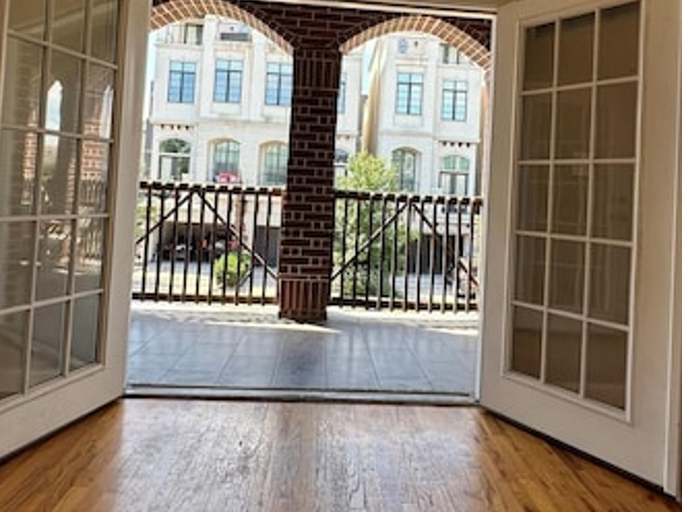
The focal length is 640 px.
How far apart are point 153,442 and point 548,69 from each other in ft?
7.04

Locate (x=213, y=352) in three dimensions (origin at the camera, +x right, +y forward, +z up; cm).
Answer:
(-73, 382, -54)

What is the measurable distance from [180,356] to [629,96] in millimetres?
2667

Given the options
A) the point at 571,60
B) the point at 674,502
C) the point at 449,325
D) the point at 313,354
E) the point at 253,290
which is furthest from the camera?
the point at 253,290

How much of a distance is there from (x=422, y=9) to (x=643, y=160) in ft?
4.11

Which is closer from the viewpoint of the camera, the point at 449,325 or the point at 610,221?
the point at 610,221

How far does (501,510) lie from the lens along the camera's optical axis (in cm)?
202

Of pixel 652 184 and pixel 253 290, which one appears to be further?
pixel 253 290

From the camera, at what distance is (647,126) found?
221cm

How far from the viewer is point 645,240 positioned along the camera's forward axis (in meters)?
2.24

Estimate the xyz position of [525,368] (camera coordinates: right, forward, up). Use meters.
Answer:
(0.79, 2.75, -0.46)

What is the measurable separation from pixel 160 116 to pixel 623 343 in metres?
17.8

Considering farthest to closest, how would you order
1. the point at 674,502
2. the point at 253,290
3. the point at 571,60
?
the point at 253,290 > the point at 571,60 > the point at 674,502

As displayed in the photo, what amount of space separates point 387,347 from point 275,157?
50.2ft

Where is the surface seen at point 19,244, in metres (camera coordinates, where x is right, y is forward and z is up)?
(-1.10, 2.24, 0.05)

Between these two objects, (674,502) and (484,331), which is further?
(484,331)

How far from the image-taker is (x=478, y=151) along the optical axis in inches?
739

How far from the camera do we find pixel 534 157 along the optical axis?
106 inches

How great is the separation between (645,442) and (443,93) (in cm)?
1766

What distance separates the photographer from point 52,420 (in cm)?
247

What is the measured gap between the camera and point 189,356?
3.69m

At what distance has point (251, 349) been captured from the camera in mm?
3935

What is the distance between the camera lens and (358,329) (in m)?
4.72
